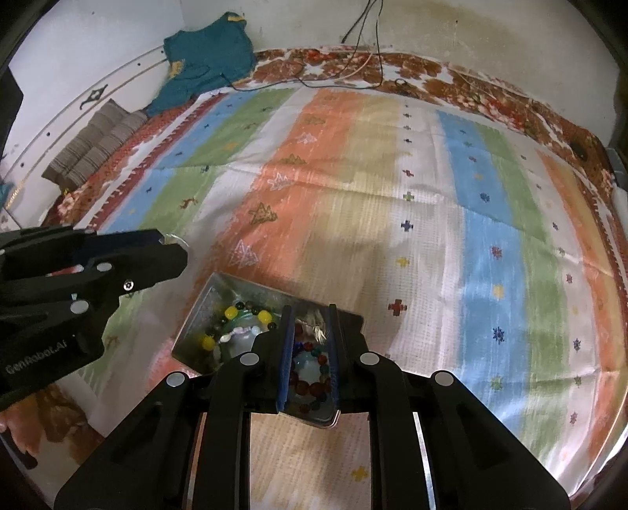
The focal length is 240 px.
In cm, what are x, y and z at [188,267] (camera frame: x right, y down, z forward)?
(-15.5, 1.4, 27.2)

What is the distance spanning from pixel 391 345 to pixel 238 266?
0.193 m

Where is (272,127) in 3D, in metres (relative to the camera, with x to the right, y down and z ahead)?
(-0.084, -0.267, 0.446)

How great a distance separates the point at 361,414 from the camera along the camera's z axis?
183 mm

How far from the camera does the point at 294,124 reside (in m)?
0.446

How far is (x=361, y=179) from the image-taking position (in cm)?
34.6

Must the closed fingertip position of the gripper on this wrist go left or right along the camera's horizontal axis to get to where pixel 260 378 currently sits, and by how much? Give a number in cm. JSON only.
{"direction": "left", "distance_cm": 1.9}

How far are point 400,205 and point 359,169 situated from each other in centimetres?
9.5

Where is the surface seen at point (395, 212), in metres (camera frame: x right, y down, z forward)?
(0.110, -0.060, 0.309)

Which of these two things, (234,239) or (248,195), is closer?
(234,239)

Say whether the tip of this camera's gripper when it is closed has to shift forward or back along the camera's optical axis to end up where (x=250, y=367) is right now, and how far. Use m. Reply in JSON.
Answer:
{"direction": "back", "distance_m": 0.057}

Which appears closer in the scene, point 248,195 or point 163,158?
point 248,195

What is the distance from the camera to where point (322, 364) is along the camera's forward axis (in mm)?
212

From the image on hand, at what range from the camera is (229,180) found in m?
0.361

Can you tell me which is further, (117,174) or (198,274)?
(117,174)

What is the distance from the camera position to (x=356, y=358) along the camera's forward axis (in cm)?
7.9

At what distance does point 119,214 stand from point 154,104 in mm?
568

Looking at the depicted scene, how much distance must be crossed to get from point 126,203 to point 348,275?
0.442 meters

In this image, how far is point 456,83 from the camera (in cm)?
54.9

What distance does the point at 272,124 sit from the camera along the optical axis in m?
0.453

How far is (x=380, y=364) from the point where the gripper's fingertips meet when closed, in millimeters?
58

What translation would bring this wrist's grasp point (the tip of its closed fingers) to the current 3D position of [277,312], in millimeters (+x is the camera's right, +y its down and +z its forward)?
(-36, 20, 104)

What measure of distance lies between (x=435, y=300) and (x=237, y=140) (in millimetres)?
447

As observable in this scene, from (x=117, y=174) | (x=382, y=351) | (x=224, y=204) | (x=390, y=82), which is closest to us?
(x=382, y=351)

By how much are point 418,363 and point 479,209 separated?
25.9 cm

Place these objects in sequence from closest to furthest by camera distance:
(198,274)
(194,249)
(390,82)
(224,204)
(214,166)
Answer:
1. (198,274)
2. (194,249)
3. (224,204)
4. (214,166)
5. (390,82)

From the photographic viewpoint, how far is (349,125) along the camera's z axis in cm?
43.6
